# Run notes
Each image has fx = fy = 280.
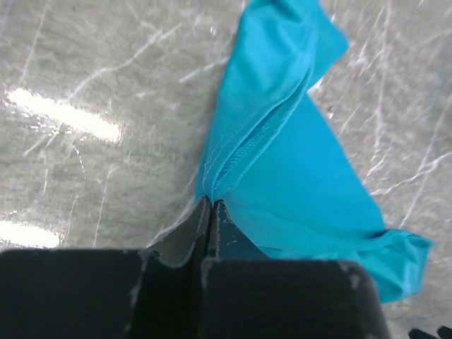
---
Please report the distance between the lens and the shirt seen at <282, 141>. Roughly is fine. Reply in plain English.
The camera is 31 cm from the shirt seen at <282, 141>.
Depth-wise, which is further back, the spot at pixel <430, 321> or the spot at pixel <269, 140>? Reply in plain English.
I think the spot at pixel <430, 321>.
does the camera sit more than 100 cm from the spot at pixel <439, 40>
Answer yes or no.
No
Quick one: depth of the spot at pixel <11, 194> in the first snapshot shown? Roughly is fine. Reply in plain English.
Looks like 22 cm.
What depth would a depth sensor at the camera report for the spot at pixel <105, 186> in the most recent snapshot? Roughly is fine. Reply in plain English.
Roughly 25 cm from the viewpoint.
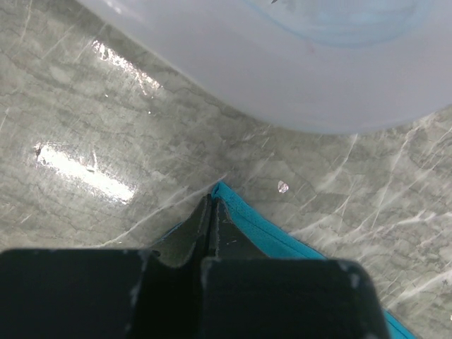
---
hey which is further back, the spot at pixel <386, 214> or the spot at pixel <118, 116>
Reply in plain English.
The spot at pixel <386, 214> is more distant.
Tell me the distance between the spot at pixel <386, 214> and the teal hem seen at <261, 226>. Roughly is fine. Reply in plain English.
Approximately 8 cm.
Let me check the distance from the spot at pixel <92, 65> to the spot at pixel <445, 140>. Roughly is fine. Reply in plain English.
Around 20 cm.
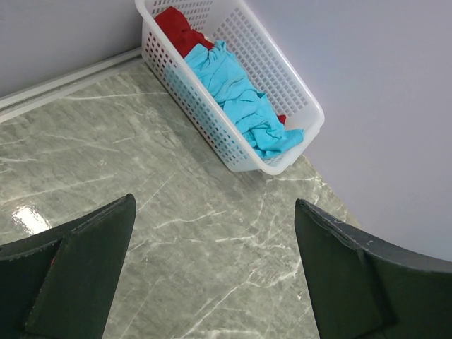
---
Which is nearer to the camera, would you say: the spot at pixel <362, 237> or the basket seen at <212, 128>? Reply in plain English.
The spot at pixel <362, 237>.
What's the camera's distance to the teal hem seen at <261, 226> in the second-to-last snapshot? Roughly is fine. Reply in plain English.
Roughly 16 cm.
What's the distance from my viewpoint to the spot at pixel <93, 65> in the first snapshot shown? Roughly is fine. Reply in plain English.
Approximately 24 cm.
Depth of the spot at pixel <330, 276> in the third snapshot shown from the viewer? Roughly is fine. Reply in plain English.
10 cm from the camera.
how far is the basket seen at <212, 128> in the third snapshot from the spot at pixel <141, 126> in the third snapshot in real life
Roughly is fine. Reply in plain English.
11 cm or so.
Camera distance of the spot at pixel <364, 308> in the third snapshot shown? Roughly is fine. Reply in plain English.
7 cm from the camera.
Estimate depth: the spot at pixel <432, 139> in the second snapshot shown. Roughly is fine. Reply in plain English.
Roughly 17 cm.
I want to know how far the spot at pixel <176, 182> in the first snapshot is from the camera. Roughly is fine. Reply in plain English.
I'd estimate 27 cm.
